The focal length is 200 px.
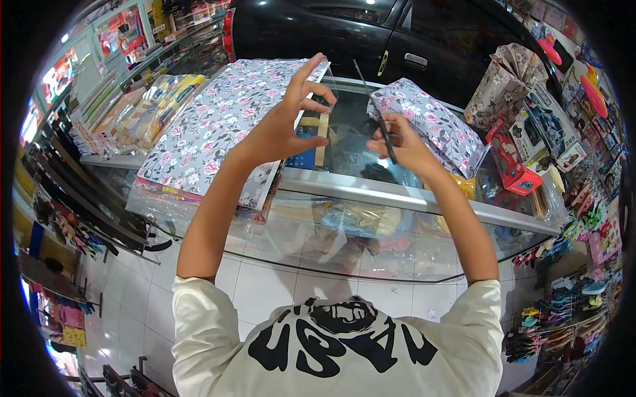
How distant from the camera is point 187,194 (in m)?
0.289

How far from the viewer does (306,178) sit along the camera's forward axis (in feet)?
1.122

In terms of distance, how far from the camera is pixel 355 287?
1.262 metres

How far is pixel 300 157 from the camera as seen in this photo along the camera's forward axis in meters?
0.422

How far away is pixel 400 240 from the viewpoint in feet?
2.448

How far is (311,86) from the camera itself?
21.6cm

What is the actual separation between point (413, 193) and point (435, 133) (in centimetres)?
12.5

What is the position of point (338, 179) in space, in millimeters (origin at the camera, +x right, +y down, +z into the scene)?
(25, -43, 340)

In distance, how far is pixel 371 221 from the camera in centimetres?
47.5

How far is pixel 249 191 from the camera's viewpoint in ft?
0.946

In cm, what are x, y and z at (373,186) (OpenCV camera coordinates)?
(8.4, -3.2, 33.9)

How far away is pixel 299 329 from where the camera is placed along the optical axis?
0.229 m

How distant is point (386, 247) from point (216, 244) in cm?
60.5

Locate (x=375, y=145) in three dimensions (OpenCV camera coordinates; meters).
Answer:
(0.077, -0.088, 0.287)
